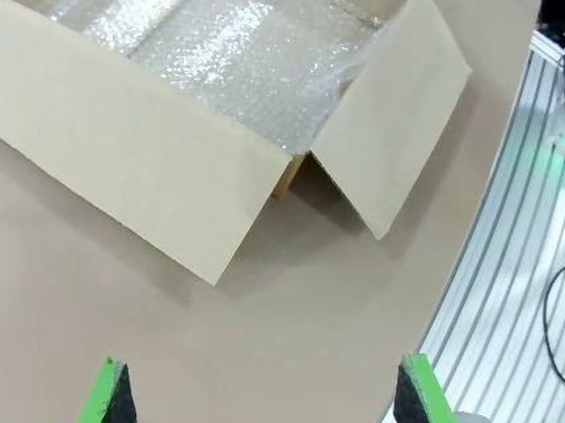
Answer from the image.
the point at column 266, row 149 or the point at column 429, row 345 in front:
the point at column 266, row 149
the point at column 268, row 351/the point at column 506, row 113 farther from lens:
the point at column 506, row 113
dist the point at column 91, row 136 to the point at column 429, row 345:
18.8 inches
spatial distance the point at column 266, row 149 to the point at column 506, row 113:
13.7 inches
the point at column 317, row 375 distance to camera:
16.5 inches
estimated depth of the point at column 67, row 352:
15.3 inches
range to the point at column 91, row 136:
15.4 inches
